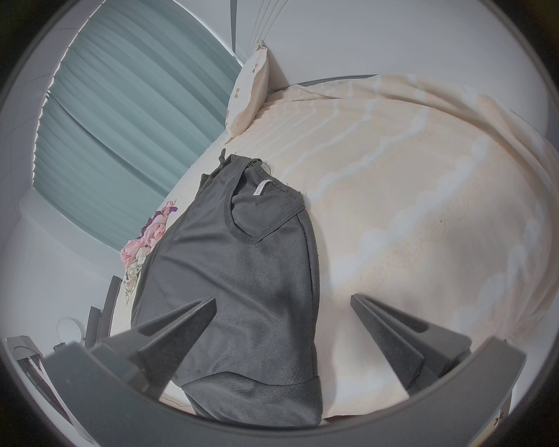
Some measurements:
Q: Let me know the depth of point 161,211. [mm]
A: 635 mm
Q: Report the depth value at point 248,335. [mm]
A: 108 mm
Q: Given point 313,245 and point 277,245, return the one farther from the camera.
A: point 277,245
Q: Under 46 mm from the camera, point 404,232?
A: no
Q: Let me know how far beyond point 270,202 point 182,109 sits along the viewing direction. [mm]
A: 888 mm
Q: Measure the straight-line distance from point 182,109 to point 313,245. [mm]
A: 1752 mm
